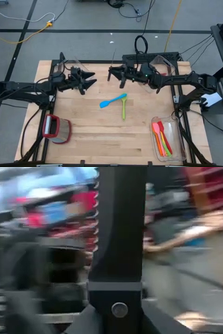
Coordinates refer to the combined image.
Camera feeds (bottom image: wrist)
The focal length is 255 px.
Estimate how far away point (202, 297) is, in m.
2.846
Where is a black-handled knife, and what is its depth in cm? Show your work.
Location: (115, 243)
Edges: (91, 265), (141, 267)
Size in pixels = sqrt((141 - 91)^2 + (267 - 265)^2) = 50 px
Actual size ≈ 1.7 cm
Depth = focal length * actual size / size in pixels = 255 * 1.7 / 50 = 8.7 cm
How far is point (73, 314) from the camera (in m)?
0.271
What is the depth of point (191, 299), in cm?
289.3
